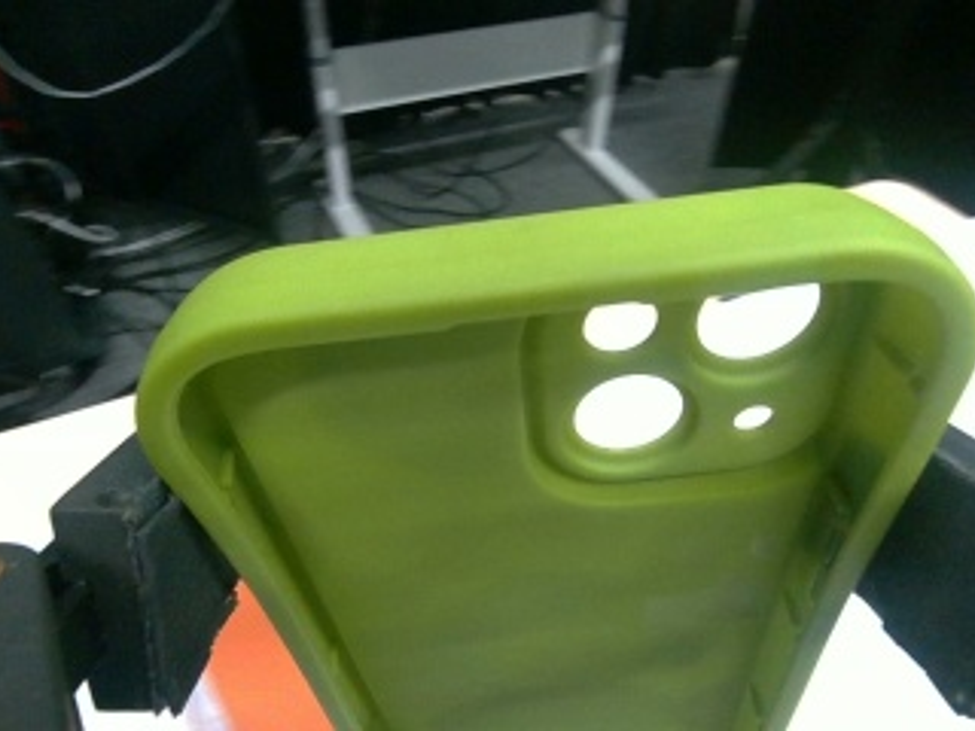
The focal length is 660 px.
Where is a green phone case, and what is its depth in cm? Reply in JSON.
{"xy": [485, 534], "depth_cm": 8.6}
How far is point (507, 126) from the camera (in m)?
2.008
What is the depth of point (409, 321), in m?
0.058
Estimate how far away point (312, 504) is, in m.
0.081
